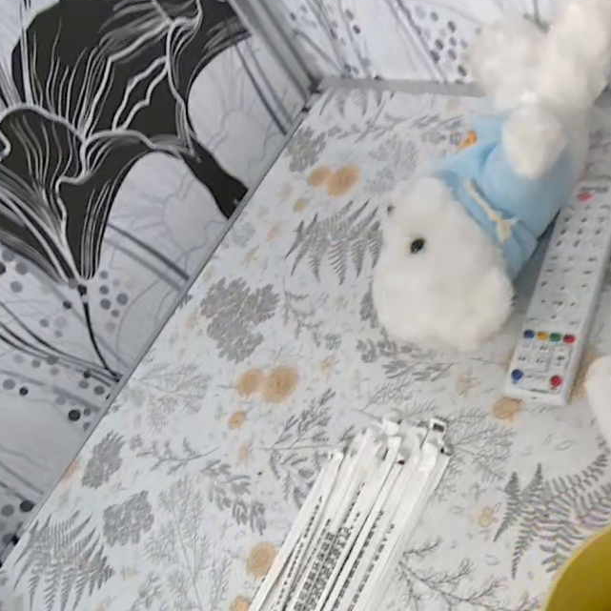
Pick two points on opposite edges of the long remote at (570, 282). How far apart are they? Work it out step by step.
Real span: about 17.5 cm
Edges: (533, 400), (602, 184)
Span in pixels = sqrt((602 - 533)^2 + (400 - 184)^2) = 227 px
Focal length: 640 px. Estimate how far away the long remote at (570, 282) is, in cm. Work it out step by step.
Distance from the camera = focal length * real span / span in pixels = 640 * 17.5 / 227 = 49.3 cm
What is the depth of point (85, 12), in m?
0.665
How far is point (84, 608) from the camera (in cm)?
60.6
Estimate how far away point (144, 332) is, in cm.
82.2
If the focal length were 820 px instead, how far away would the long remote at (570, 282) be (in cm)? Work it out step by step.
Distance from the camera = focal length * real span / span in pixels = 820 * 17.5 / 227 = 63.2 cm
